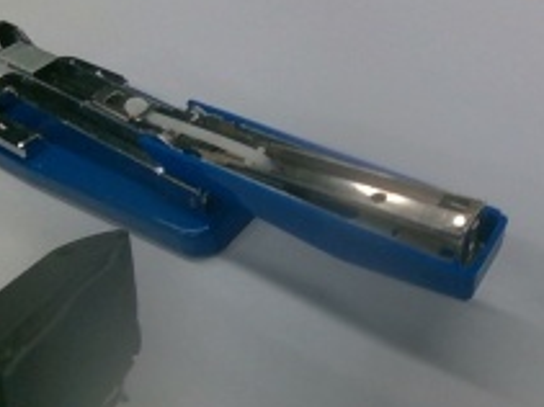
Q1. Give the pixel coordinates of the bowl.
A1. Not in view

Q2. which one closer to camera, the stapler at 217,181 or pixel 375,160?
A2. The stapler at 217,181

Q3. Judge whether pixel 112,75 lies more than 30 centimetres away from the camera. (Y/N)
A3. N

